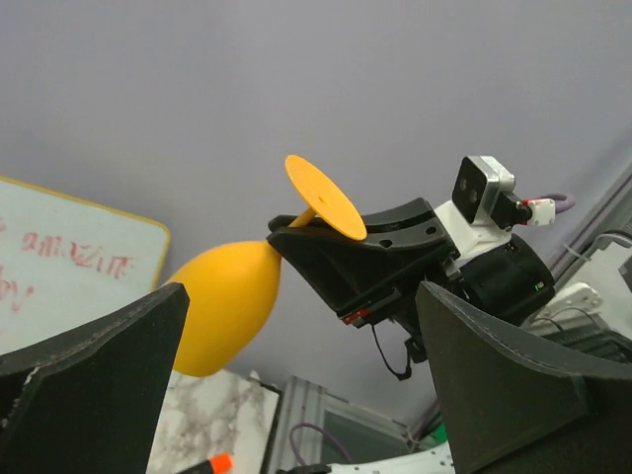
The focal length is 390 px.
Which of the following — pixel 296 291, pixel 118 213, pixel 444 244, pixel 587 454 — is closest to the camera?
pixel 587 454

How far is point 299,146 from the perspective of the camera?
1.967 feet

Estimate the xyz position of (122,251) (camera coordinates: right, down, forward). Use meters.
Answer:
(-0.321, 0.016, 0.628)

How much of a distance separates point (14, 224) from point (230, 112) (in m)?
0.367

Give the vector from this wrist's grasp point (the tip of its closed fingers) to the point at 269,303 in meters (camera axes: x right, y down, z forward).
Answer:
(-0.030, 0.027, 0.137)

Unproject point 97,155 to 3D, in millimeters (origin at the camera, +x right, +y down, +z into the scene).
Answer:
(-376, -146, 649)

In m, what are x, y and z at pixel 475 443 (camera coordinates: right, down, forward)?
(0.040, 0.051, 0.097)

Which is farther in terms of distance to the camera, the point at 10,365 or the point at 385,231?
the point at 385,231

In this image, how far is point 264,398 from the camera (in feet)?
2.486

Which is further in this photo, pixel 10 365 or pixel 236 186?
pixel 236 186

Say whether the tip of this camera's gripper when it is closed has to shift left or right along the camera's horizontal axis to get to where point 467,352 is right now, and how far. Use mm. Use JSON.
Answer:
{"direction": "right", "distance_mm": 46}

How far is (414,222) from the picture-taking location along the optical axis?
0.289 meters

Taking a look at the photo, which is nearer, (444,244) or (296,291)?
(444,244)

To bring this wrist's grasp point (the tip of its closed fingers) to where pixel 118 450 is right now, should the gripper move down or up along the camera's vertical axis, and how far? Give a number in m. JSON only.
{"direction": "down", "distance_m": 0.035}

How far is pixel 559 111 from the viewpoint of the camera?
53.8 centimetres

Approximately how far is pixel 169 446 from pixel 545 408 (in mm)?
669

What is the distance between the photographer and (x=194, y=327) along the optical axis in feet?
0.895

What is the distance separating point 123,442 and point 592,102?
2.145ft

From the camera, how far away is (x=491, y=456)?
0.088 m

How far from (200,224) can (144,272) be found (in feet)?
0.404

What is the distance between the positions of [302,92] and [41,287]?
492 mm

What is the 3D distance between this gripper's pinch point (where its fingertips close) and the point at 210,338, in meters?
0.153

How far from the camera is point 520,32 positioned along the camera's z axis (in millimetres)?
497

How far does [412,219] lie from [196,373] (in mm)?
199

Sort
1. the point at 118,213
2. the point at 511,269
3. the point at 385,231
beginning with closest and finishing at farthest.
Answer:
the point at 385,231 < the point at 511,269 < the point at 118,213

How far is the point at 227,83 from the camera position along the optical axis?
567 millimetres

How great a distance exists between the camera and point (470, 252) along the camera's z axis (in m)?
0.278
